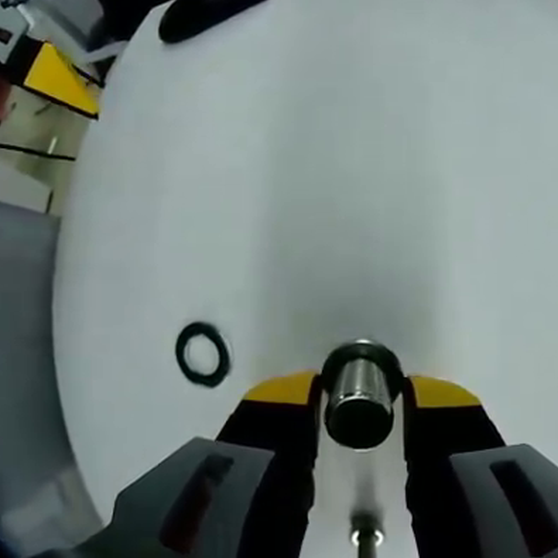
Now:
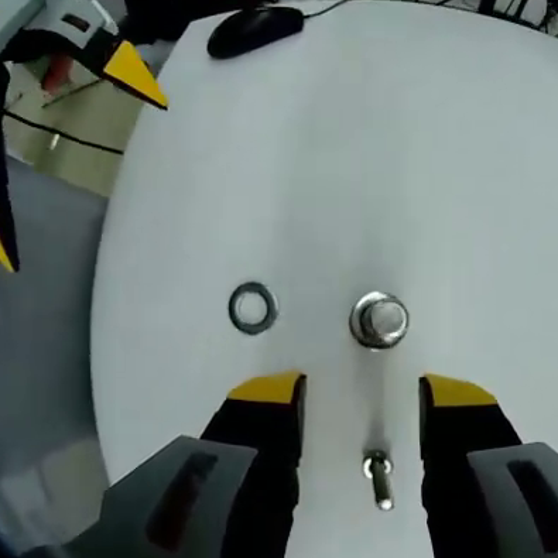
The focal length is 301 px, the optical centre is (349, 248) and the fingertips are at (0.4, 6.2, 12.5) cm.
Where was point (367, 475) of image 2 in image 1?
[355, 544]
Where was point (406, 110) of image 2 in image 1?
[396, 81]
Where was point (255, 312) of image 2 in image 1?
[206, 360]
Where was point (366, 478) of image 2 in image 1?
[353, 546]
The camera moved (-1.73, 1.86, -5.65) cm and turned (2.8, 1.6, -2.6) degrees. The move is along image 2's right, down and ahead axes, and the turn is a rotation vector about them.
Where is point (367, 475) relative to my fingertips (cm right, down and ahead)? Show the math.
In image 1: (355, 544)
Lens distortion: too large to triangulate
Depth ≈ 15.4 cm
Right of the camera ≈ 1.2 cm
Down from the camera ≈ 14.8 cm
From the fingertips = (right, down, depth) - fingertips = (1.2, 14.8, 15.4) - (0.4, 6.2, 12.5) = (0.8, 8.6, 2.9) cm
Between the fingers? no
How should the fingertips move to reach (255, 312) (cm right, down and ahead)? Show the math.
In image 1: (206, 360)
Lens distortion: too large to triangulate
Depth ≈ 18.9 cm
Right of the camera ≈ -6.2 cm
Down from the camera ≈ 4.3 cm
From the fingertips = (right, down, depth) - fingertips = (-6.2, 4.3, 18.9) - (0.4, 6.2, 12.5) = (-6.6, -1.9, 6.4) cm
Between the fingers? no
